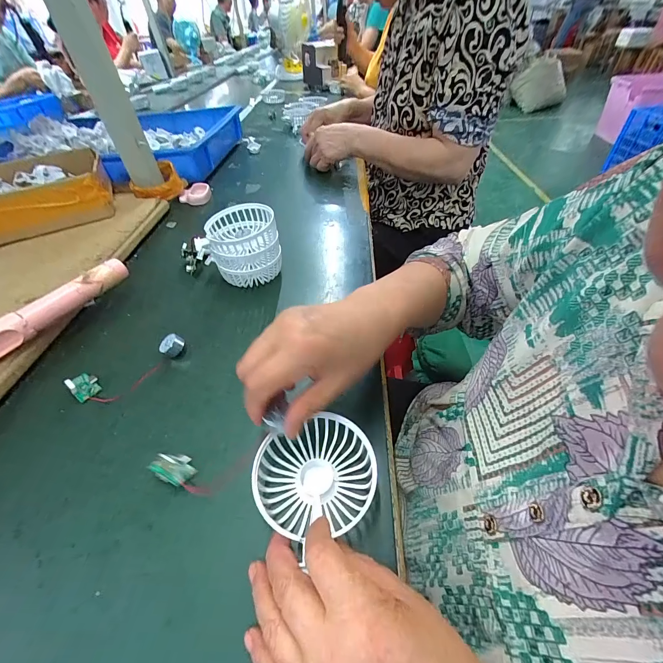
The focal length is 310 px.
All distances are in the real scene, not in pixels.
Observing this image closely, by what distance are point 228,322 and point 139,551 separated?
23.1 cm

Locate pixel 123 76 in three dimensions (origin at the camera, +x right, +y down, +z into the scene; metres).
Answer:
(-0.852, -1.049, 1.275)

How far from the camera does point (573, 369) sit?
214mm

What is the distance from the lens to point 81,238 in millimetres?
467

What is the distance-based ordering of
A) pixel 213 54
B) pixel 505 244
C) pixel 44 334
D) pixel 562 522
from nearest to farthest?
pixel 562 522
pixel 505 244
pixel 44 334
pixel 213 54

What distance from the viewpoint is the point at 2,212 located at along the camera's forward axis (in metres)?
0.440

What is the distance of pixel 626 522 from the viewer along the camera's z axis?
0.516 feet

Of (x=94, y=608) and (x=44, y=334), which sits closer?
(x=94, y=608)

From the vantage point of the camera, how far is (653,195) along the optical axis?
19.5 cm

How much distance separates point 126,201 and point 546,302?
0.652 m

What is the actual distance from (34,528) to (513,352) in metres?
0.404

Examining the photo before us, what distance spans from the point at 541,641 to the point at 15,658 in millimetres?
317

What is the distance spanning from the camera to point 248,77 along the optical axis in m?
1.459

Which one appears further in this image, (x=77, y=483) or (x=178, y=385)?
(x=178, y=385)

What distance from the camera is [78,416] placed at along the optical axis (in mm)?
298

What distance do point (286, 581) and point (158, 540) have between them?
11.6 centimetres

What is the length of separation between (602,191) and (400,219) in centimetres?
53.7

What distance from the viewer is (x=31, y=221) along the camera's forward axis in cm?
46.2

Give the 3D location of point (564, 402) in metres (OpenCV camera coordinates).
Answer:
(0.158, 0.048, 0.211)

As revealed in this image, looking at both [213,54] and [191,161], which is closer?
[191,161]

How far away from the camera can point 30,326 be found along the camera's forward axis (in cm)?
32.4

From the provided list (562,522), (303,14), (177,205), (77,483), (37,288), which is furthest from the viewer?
(303,14)

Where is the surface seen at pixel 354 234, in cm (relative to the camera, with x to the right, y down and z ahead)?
(3.7, -16.0, 51.0)
